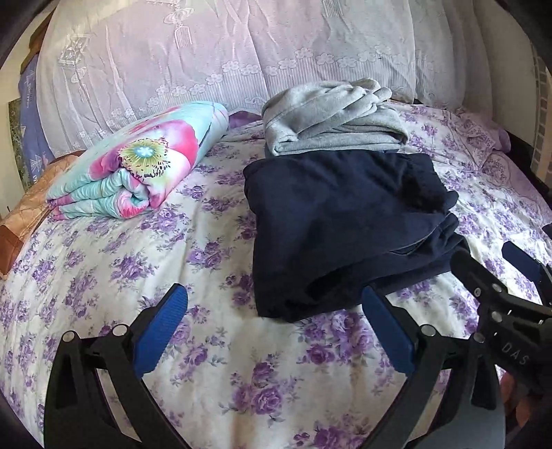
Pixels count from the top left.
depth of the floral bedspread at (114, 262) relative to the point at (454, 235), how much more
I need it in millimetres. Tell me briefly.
That's about 41 millimetres.
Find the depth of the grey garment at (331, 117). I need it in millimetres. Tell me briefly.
288 millimetres, roughly.
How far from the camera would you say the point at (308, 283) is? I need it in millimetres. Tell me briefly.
The camera is 163 millimetres from the point at (308, 283).
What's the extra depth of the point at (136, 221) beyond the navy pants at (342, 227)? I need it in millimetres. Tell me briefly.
95 millimetres, approximately.
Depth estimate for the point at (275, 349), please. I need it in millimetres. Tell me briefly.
Estimated at 154 millimetres.
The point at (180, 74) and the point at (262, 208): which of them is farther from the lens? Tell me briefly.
The point at (180, 74).
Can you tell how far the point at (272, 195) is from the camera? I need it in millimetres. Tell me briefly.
227 millimetres from the camera.
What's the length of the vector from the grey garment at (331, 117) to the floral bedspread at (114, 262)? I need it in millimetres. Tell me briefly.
Around 376 millimetres.
